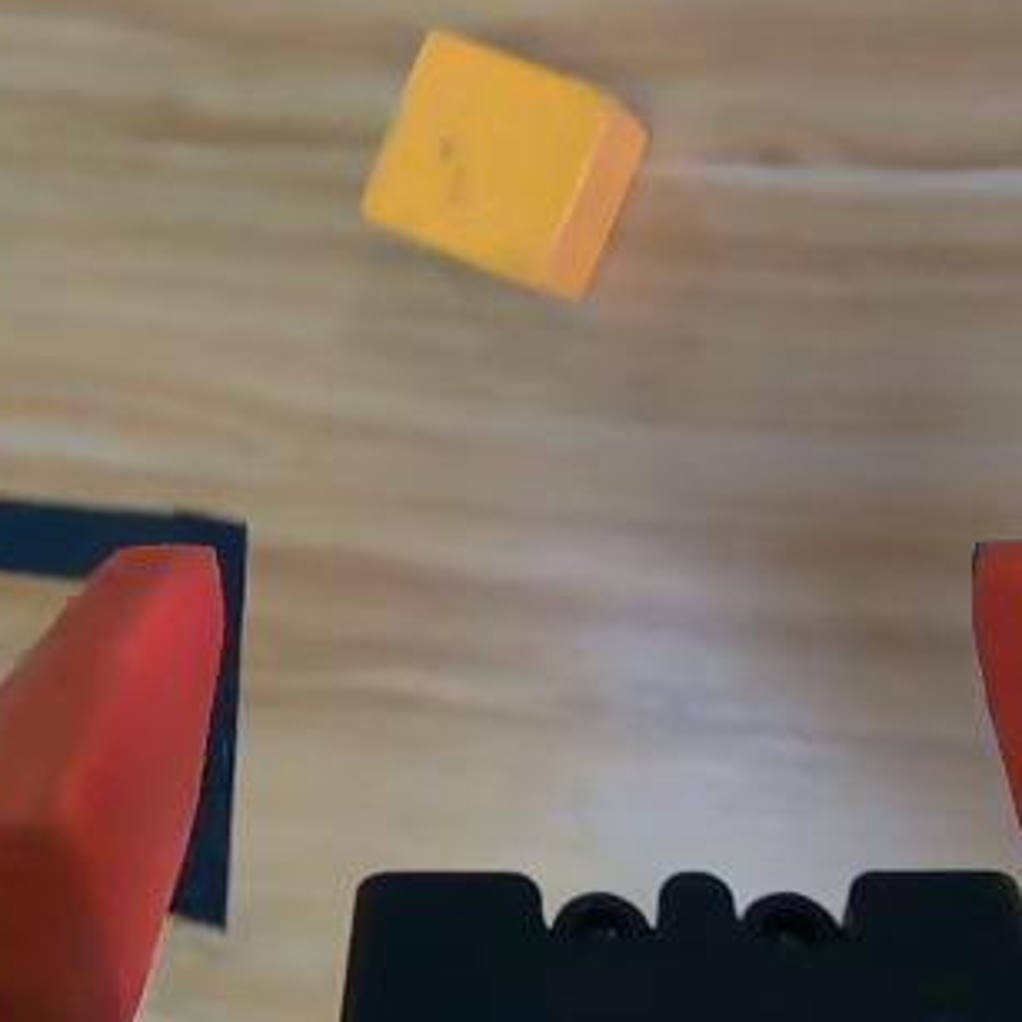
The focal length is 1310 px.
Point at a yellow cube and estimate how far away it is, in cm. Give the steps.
Location: (504, 171)
Endpoints: (470, 260), (542, 70)
Apparent span = √((542 - 470)² + (260 - 70)²) = 203 px
True span ≈ 3.8 cm
Depth = focal length · true span / apparent span = 1310 · 3.8 / 203 = 24.5 cm
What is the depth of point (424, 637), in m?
0.303
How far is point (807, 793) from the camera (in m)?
0.285
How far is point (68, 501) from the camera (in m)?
0.321
